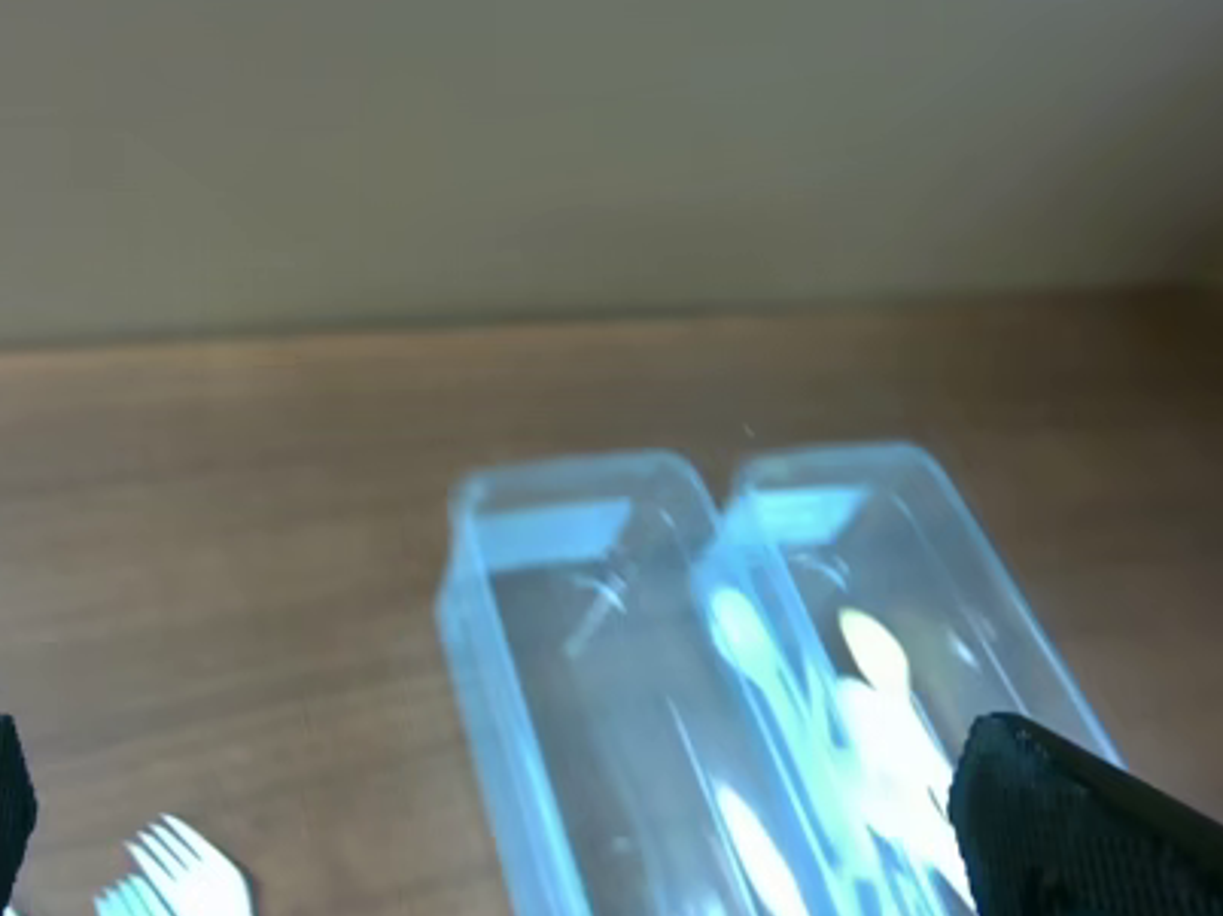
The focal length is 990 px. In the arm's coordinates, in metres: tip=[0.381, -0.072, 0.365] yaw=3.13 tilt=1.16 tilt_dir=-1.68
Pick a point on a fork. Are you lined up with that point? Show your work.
Fork: at (196, 877)
Where the gripper would land if lowered straight down: below the image
Gap right in the image ~ -0.047 m
Gap up in the image ~ 0.080 m
Image right, in the arm's axes = (cos(yaw), sin(yaw)) = (cos(3.13), sin(3.13)) = (-1.000, 0.012)
Image up, in the arm's axes = (-sin(yaw), cos(yaw)) = (-0.012, -1.000)
Move = gap right * image right + gap up * image up = -0.047 * (-1.000, 0.012) + 0.080 * (-0.012, -1.000) = (0.046, -0.081) m
Target = tip + move = (0.381, -0.072) + (0.046, -0.081) = (0.427, -0.153) m
Length of the move = sqrt(0.046**2 + (-0.081)**2) = 0.093 m
Lined up (within 0.02 m)? 0.093 >= 0.02, so no
